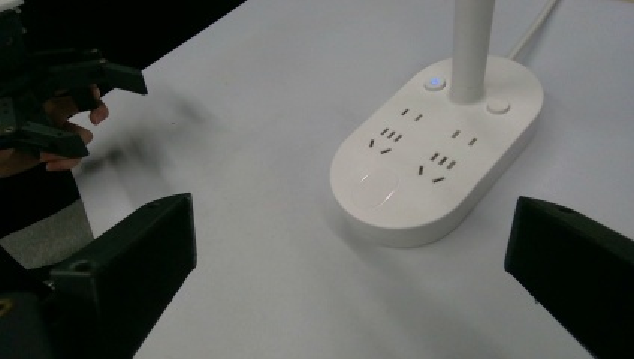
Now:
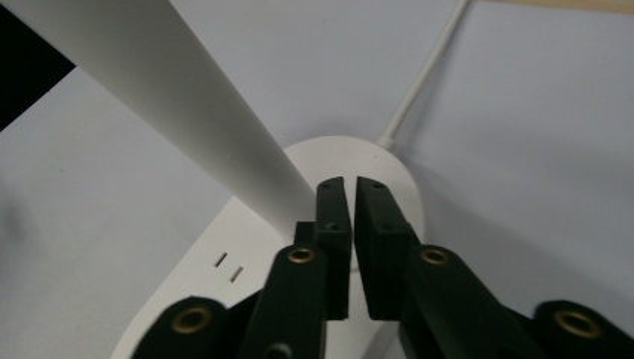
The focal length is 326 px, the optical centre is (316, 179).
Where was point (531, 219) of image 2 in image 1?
[601, 110]
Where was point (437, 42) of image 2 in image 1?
[537, 18]
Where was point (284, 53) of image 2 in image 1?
[415, 19]
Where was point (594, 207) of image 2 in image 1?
out of view
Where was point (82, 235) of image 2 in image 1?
[258, 120]
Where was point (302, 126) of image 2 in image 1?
[436, 61]
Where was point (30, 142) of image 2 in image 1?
[190, 66]
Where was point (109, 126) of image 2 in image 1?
[265, 57]
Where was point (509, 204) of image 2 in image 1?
[586, 103]
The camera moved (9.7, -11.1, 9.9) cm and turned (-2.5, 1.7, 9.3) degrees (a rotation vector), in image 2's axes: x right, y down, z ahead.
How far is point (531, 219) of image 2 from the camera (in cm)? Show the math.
Same point in image 1: (601, 110)
Lens distortion: small
Corrected for the turn = (601, 110) rotated by (2.5, -1.7, -9.3) degrees = (572, 53)
Disparity in y = 53 - 219 = -166 px
Pixels from centre = 53 - 179 = -126 px
Depth = (focal length * move down - pixels from centre * move ahead) / disparity = (326 * (-11.1) - (-126) * 9.9) / (-166) = (-3618.6 - (-1247.4)) / (-166) = -2371.2 / (-166) = 14.3 cm
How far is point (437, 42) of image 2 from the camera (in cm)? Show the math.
Same point in image 1: (537, 18)
Lens distortion: small
Corrected for the turn = (537, 18) rotated by (2.5, -1.7, -9.3) degrees = (498, -30)
Disparity in y = -30 - 42 = -72 px
Pixels from centre = -30 - 179 = -209 px
Depth = (focal length * move down - pixels from centre * move ahead) / disparity = (326 * (-11.1) - (-209) * 9.9) / (-72) = (-3618.6 - (-2069.1)) / (-72) = -1549.5 / (-72) = 21.5 cm
